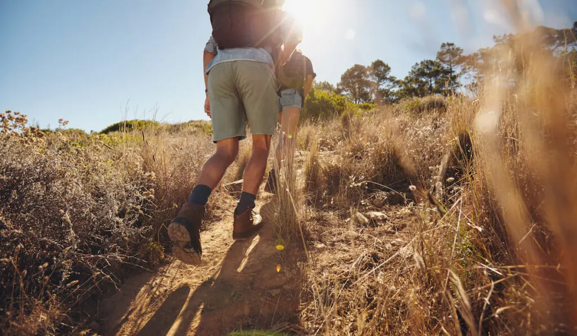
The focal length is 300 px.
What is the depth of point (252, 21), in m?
1.650
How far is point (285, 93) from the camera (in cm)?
247.5
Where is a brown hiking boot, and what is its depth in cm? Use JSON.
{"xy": [187, 234], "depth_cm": 141.1}
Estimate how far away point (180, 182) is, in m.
2.126
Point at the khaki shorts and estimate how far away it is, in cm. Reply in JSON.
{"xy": [242, 99], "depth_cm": 169.5}
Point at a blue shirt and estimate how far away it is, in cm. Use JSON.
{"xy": [254, 53], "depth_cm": 163.0}
